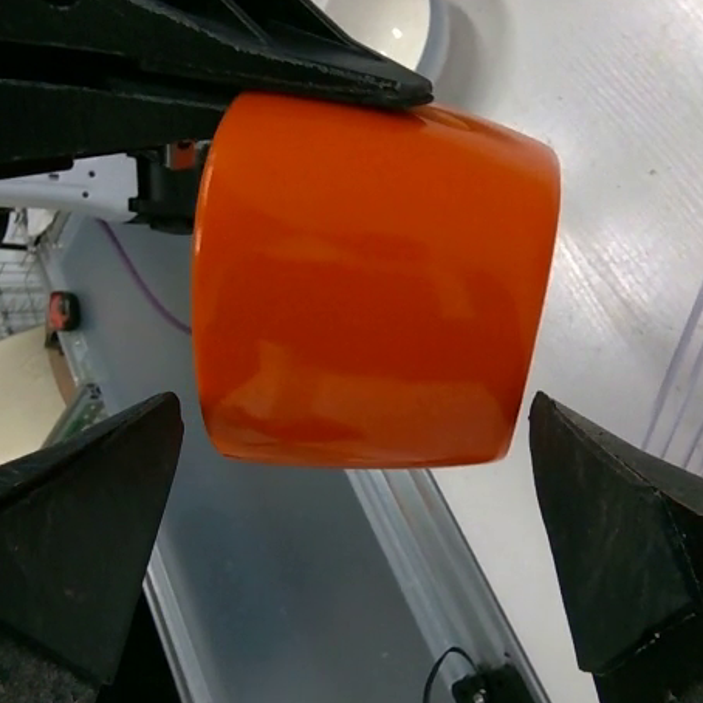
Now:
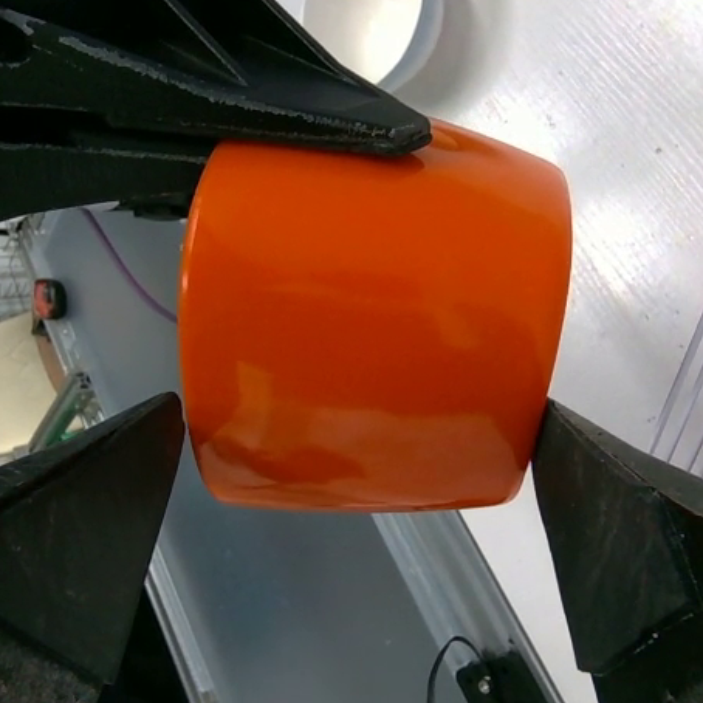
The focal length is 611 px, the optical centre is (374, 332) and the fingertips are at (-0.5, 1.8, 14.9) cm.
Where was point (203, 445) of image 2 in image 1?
[213, 407]
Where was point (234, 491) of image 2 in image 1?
[242, 448]
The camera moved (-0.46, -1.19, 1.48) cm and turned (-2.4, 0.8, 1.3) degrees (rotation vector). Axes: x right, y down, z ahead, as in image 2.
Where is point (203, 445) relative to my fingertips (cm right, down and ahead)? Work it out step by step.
Same point in image 1: (213, 407)
Lens distortion: small
With the camera's turn undone = (213, 407) rotated by (2.4, -0.8, -1.3) degrees = (206, 385)
Disparity in y = 385 - 445 = -60 px
Pixels from centre = 385 - 332 = 53 px
Depth = (focal length * move down - pixels from centre * move ahead) / disparity = (611 * (-1.19) - 53 * 1.48) / (-60) = (-727.09 - 78.44) / (-60) = -805.53 / (-60) = 13.4 cm
Right of the camera = (x - centre x) * depth / focal length = (203 - 374) * 13.4 / 611 = -3.8 cm
Down from the camera = (y - centre y) * depth / focal length = (445 - 332) * 13.4 / 611 = 2.5 cm
From the fingertips = (right, down, depth) - fingertips = (-3.8, 2.5, 13.4) - (-0.5, 1.8, 14.9) = (-3.3, 0.7, -1.5) cm
Between the fingers? maybe
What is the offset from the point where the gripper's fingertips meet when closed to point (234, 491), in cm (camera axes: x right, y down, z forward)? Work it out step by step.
Same point in image 1: (242, 448)
Lens distortion: small
With the camera's turn undone = (242, 448) rotated by (2.4, -0.8, -1.3) degrees = (236, 425)
Disparity in y = 425 - 491 = -66 px
Pixels from centre = 425 - 332 = 93 px
Depth = (focal length * move down - pixels from centre * move ahead) / disparity = (611 * (-1.19) - 93 * 1.48) / (-66) = (-727.09 - 137.64) / (-66) = -864.73 / (-66) = 13.1 cm
Right of the camera = (x - centre x) * depth / focal length = (234 - 374) * 13.1 / 611 = -3.0 cm
Down from the camera = (y - centre y) * depth / focal length = (491 - 332) * 13.1 / 611 = 3.4 cm
From the fingertips = (right, down, depth) - fingertips = (-3.0, 3.4, 13.1) - (-0.5, 1.8, 14.9) = (-2.5, 1.6, -1.8) cm
Between the fingers? maybe
